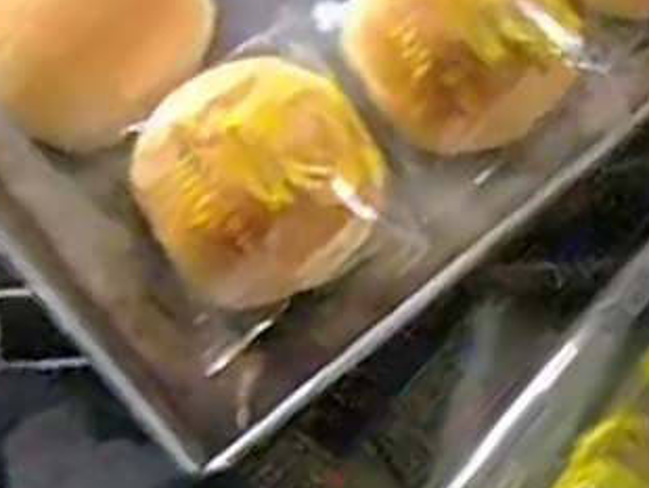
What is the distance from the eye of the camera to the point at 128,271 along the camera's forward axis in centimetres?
54.4

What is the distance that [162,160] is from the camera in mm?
506

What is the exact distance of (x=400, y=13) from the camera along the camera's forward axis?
509 millimetres

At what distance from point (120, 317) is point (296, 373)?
8.7 cm

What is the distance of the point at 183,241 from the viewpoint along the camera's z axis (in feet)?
1.676

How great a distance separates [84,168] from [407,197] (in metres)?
0.144

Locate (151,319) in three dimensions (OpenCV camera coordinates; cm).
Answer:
(-7.5, 3.3, 54.1)

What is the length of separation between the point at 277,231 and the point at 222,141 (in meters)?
0.043

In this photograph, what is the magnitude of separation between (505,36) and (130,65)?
164 mm

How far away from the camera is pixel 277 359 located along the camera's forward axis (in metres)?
0.509

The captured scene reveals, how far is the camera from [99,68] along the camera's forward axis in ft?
1.727

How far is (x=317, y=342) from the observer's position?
1.665ft

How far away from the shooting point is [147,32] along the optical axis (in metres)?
0.534

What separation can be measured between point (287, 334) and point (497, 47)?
151mm

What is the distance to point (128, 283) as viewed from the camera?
54.3 cm

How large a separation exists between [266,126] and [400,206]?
0.218 feet

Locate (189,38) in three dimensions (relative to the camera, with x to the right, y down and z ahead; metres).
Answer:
(-0.060, -0.093, 0.548)

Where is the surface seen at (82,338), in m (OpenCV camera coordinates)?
(-0.091, 0.036, 0.471)
